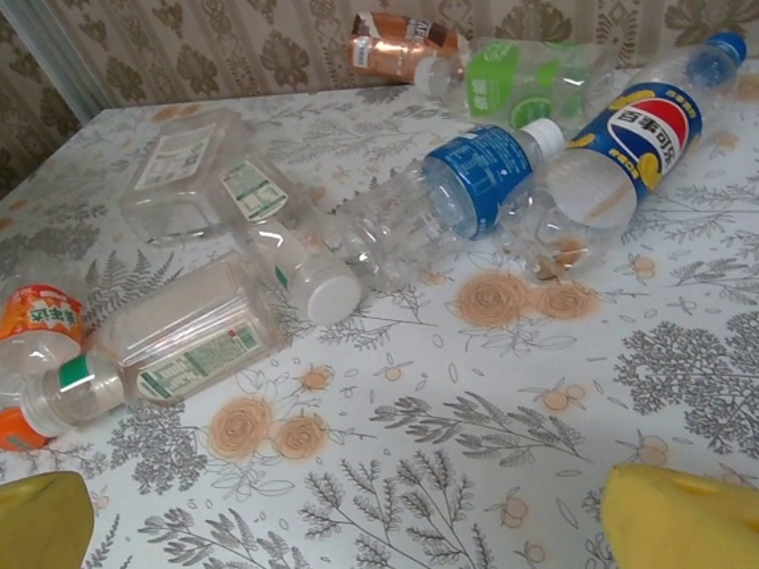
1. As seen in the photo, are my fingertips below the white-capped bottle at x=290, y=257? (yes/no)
Yes.
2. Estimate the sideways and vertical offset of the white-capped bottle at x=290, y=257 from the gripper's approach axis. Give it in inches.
The gripper should go 1.2 inches left and 1.8 inches down.
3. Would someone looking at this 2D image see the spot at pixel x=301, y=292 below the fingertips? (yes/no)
No.
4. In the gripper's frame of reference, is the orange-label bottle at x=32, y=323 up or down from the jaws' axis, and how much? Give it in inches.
In the tool frame, the vertical correction needed to align with the orange-label bottle at x=32, y=323 is 3.8 inches down.
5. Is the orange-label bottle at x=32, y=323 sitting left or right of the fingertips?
From what I can see, left.
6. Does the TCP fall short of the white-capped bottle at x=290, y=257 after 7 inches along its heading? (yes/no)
yes
